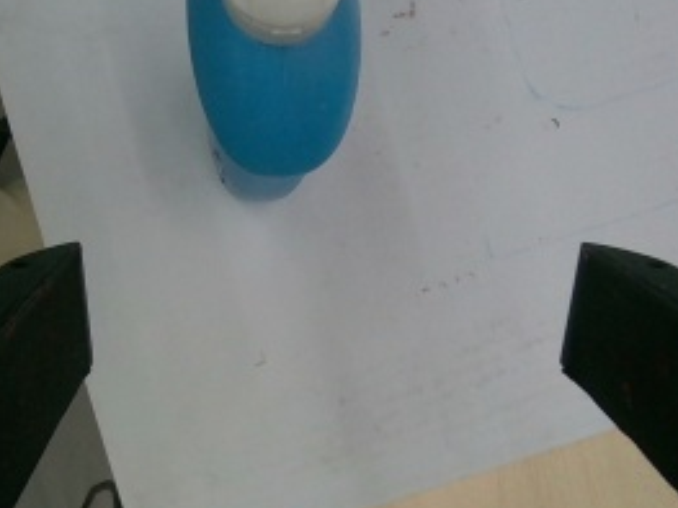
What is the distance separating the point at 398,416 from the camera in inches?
13.39

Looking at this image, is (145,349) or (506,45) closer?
(145,349)

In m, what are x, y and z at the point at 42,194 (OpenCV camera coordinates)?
(-0.169, -0.034, 0.301)

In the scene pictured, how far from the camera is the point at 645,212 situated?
1.212ft

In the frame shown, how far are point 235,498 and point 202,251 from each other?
145mm

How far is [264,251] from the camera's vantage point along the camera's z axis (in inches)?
12.78

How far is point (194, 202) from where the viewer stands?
1.039 feet

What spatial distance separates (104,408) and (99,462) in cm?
69.7

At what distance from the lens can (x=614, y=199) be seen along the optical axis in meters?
0.365

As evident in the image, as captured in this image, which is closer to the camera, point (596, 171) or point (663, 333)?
point (663, 333)

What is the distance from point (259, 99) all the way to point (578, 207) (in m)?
0.259

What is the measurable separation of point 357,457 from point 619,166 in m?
0.240

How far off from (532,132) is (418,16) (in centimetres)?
9.9

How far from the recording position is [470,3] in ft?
1.135

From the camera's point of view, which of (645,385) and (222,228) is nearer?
(645,385)

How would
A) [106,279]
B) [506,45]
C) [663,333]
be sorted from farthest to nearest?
1. [506,45]
2. [106,279]
3. [663,333]

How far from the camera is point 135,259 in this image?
311 millimetres

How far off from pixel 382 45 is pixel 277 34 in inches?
8.14

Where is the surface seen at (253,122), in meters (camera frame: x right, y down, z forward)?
(-0.026, -0.041, 0.170)

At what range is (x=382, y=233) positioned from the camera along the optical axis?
1.108ft

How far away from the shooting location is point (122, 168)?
309mm

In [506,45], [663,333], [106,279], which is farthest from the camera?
[506,45]

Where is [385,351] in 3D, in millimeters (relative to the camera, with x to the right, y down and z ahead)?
(26, 58, 339)
